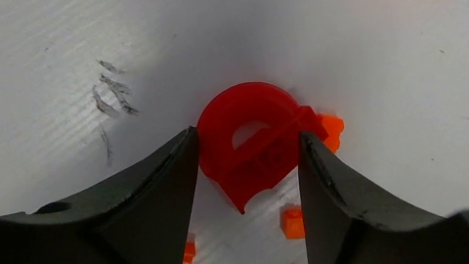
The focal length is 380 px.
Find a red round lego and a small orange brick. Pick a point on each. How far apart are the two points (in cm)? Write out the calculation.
Red round lego: at (244, 118), depth ≈ 15.3 cm
Small orange brick: at (292, 223), depth ≈ 17.1 cm
Offset in the image plane ≈ 5.2 cm
Depth offset = 17.1 − 15.3 = 1.8 cm
Straight-line distance = √(offset in the image plane² + depth offset²) = √(5.2² + 1.8²) = 5.5 cm
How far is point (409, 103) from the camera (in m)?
0.180
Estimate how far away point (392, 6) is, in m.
0.173
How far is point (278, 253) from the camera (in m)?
0.176
